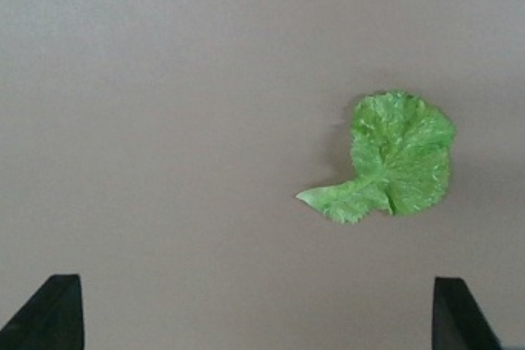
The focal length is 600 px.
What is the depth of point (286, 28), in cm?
60.4
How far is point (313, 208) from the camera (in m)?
0.62
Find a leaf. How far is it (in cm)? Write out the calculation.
Position in the image: (401, 134)
Endpoints: (353, 222), (429, 104)
Apparent size = √((429 - 353)² + (222 - 104)²) = 140 px
Real size ≈ 14.4 cm
Distance from the camera = focal length · real size / apparent size = 600 · 14.4 / 140 = 61.7 cm
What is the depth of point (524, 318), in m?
0.63
